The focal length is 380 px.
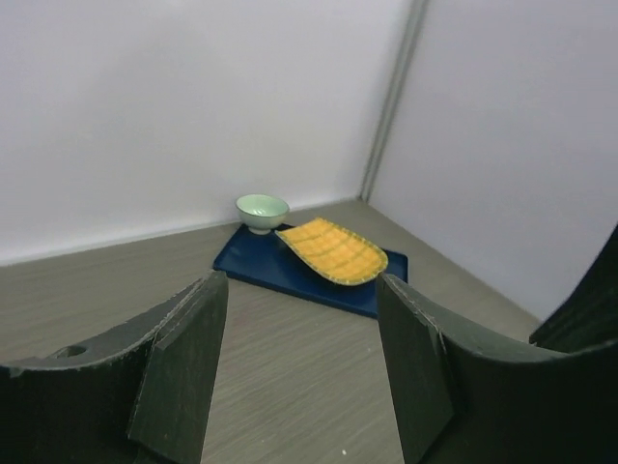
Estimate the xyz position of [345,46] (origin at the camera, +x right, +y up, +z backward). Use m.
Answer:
(0.076, 0.400, -0.808)

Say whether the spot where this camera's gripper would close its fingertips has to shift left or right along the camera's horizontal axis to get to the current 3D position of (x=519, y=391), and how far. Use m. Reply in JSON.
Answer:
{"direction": "right", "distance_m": 0.032}

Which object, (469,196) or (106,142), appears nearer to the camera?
(106,142)

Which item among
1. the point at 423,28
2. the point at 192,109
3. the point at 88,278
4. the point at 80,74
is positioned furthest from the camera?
the point at 423,28

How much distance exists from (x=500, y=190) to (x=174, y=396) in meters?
0.832

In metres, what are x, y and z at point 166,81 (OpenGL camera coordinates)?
(-0.239, 0.254, -0.627)

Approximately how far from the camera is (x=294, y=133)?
844mm

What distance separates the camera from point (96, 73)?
562 mm

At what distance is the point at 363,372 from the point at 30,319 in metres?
0.465

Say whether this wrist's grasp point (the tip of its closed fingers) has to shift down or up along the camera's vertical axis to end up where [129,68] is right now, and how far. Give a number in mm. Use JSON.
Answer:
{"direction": "up", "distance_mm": 277}

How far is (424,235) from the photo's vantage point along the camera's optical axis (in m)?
0.957

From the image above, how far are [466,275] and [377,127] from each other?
0.443 metres

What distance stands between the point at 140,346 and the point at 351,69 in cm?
87.6

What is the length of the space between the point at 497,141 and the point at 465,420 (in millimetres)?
821

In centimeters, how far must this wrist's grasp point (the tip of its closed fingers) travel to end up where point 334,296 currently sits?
53.2

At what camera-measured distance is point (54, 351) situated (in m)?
0.474

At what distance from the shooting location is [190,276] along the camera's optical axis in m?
0.646

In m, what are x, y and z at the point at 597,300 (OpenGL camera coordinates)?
(0.154, -0.035, -0.200)

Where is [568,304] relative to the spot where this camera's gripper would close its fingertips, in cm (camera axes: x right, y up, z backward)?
(15.1, -2.2, -6.5)

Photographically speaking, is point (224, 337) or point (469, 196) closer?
point (224, 337)

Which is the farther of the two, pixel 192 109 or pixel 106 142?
pixel 192 109

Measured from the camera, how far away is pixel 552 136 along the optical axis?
0.694 meters

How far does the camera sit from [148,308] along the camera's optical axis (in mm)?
566

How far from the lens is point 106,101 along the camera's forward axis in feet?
1.932

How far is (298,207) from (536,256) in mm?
532

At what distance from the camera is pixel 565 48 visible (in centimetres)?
65.2

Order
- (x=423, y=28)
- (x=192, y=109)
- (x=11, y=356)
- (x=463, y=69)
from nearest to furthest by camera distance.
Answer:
1. (x=11, y=356)
2. (x=192, y=109)
3. (x=463, y=69)
4. (x=423, y=28)
